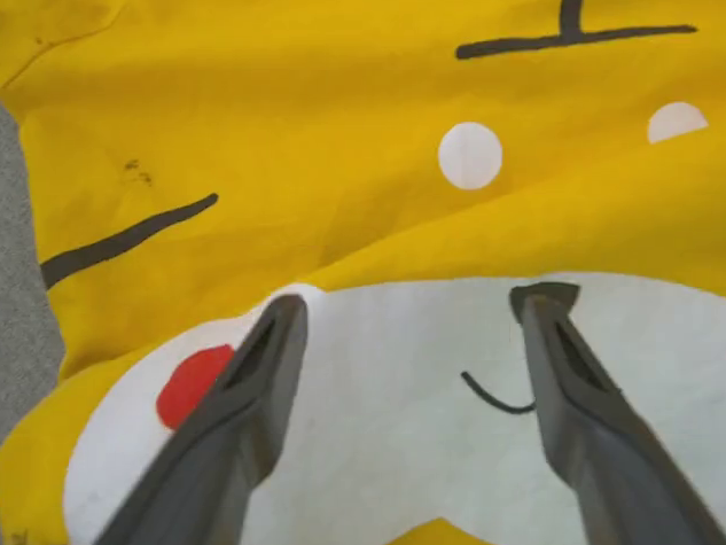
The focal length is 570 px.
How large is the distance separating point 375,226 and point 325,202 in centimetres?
1.6

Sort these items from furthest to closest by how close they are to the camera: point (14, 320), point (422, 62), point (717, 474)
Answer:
point (14, 320), point (422, 62), point (717, 474)

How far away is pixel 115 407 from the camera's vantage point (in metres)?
0.14

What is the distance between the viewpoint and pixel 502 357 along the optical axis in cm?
14.3

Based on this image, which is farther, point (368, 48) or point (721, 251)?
point (368, 48)

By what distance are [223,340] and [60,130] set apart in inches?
3.66

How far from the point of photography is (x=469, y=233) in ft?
0.45

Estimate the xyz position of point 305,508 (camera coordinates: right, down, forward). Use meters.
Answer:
(-0.014, 0.058, 0.146)

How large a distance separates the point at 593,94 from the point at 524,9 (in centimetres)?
3.1

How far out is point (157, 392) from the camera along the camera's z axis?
0.447ft

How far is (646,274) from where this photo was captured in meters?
0.14

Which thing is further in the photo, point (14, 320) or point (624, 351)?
point (14, 320)

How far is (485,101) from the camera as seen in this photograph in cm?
15.6

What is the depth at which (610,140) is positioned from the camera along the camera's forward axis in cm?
15.2

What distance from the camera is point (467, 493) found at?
150 mm

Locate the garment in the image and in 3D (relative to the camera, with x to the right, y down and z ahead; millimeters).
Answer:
(326, 114), at (-11, -46, 164)

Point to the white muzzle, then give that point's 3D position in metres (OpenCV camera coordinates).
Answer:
(693,423), at (0.082, 0.038, 0.137)

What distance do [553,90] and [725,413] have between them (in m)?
0.10

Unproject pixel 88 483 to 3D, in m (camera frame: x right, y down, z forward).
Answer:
(-0.060, 0.046, 0.132)
